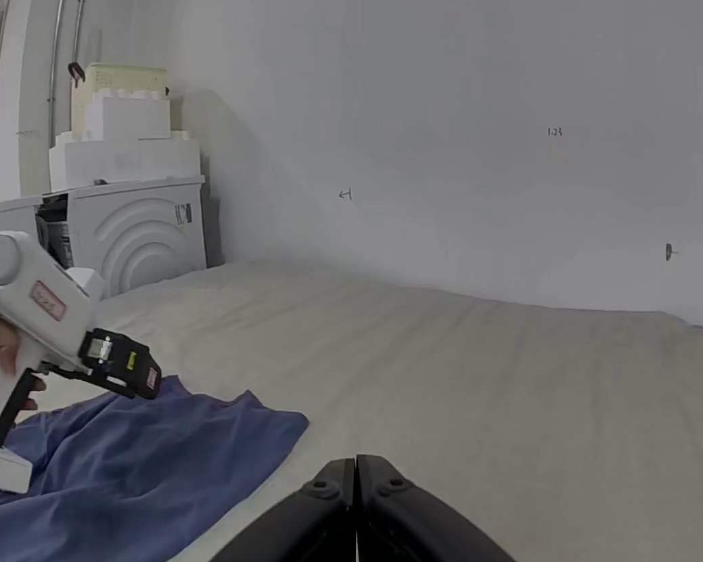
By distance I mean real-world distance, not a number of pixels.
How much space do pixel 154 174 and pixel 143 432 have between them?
1141mm

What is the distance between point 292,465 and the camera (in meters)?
0.388

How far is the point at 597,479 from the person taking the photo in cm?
32.4

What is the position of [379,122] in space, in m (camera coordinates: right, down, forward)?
(0.085, -0.487, 1.118)

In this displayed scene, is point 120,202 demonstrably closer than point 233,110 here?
Yes

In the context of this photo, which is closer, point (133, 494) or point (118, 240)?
point (133, 494)

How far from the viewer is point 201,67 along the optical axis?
145.4cm

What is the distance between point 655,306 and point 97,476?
1.201 m

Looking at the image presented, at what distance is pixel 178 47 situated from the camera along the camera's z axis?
4.952ft

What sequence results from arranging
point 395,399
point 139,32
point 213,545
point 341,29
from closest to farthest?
point 213,545 → point 395,399 → point 341,29 → point 139,32

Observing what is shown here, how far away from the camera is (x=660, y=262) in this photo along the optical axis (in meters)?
0.789

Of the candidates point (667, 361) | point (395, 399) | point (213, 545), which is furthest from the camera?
point (667, 361)

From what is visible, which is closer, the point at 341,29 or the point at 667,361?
the point at 667,361

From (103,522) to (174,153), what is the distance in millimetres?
1352

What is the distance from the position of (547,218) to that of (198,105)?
1.461 metres

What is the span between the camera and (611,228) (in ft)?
2.776

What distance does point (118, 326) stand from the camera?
30.30 inches

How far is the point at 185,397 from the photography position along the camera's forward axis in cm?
47.8

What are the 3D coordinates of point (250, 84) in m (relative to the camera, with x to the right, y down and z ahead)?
(-0.392, -0.758, 1.338)

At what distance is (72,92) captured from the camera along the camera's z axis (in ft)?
3.927

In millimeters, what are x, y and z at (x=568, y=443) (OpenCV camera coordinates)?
(262, 197, 391)

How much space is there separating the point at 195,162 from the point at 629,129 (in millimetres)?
1488

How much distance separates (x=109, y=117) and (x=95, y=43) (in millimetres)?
1048
